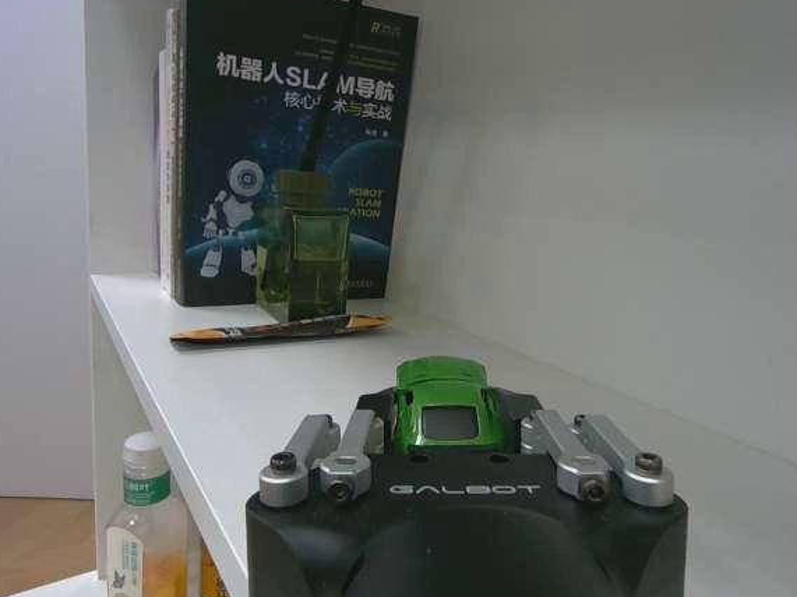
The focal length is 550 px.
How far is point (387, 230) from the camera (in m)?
0.52
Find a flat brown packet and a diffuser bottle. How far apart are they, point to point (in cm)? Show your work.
Flat brown packet: pixel (279, 329), depth ≈ 37.3 cm
Diffuser bottle: pixel (302, 254), depth ≈ 39.7 cm
Gap across the image ≈ 5.4 cm
Depth gap = 39.7 − 37.3 = 2.4 cm
Total distance = √(gap across the image² + depth gap²) = √(5.4² + 2.4²) = 5.9 cm
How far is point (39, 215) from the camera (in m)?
1.57
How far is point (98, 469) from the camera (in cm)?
58.2
